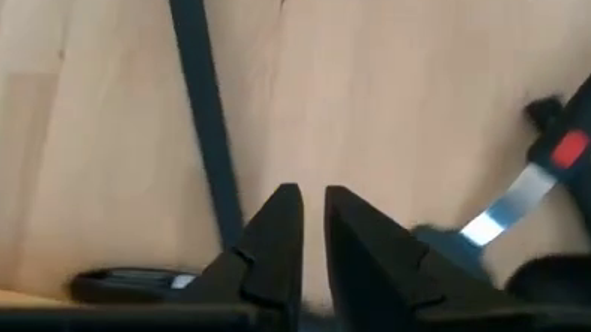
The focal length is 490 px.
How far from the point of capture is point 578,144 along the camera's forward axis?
0.891 ft

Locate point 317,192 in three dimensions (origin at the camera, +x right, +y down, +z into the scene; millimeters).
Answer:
(13, 16, 306)

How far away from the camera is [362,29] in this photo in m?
0.312

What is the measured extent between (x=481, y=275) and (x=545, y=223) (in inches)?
2.14

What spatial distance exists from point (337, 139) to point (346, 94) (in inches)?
1.16

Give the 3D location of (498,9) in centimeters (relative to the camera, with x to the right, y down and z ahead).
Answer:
(13.3, -10.3, 31.6)

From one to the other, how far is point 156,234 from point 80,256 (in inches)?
1.93

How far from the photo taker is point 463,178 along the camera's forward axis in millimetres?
310

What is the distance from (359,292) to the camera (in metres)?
0.085

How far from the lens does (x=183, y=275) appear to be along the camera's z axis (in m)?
0.291

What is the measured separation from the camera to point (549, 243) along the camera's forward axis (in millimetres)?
311

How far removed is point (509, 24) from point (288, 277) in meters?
0.304

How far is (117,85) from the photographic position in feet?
0.995

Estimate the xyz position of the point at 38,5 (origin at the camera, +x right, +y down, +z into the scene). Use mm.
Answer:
(-170, -106, 303)

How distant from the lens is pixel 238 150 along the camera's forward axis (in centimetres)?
30.5

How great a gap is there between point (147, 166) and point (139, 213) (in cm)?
2.9

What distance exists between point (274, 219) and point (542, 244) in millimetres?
275

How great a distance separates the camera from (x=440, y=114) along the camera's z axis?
0.311m
